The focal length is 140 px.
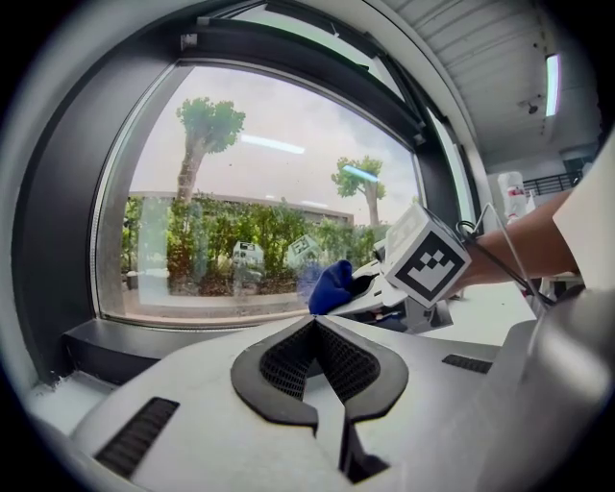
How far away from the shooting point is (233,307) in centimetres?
23.3

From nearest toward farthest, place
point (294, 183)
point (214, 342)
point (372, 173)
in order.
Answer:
point (214, 342) < point (294, 183) < point (372, 173)

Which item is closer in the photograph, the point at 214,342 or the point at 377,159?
the point at 214,342

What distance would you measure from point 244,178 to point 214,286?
0.207m

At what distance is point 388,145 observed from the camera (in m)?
0.438

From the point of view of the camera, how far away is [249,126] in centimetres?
24.2

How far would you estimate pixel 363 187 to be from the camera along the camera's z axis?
364mm

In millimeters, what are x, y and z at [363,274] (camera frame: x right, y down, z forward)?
(77, 45, 213)

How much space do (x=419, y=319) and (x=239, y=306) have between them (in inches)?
10.85

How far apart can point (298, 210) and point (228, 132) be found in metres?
0.224

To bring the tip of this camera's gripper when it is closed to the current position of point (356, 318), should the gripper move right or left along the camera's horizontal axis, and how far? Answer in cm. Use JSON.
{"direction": "right", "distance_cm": 4.9}

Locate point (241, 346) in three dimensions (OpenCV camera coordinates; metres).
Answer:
(-0.037, 0.053, 0.061)

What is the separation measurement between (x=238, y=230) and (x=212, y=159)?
0.148 meters

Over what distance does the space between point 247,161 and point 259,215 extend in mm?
114

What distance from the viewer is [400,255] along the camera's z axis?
0.112m

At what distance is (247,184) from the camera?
249 millimetres

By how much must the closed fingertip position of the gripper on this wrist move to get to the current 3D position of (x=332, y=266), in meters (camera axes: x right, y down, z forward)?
(0.021, -0.021, 0.102)

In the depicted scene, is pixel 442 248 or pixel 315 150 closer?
pixel 442 248

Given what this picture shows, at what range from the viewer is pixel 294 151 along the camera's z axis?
28.4 centimetres

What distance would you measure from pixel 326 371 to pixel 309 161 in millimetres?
350

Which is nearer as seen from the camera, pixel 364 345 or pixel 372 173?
pixel 364 345

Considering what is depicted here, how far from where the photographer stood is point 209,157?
0.705ft

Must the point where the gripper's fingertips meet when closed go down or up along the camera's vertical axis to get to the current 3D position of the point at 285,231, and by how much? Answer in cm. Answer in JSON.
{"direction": "up", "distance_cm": 8.0}

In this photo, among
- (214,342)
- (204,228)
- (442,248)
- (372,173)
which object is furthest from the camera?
(372,173)

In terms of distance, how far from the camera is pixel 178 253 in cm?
19.6

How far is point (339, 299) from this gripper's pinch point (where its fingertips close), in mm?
81

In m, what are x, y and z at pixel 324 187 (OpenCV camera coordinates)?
(0.024, -0.128, 0.311)
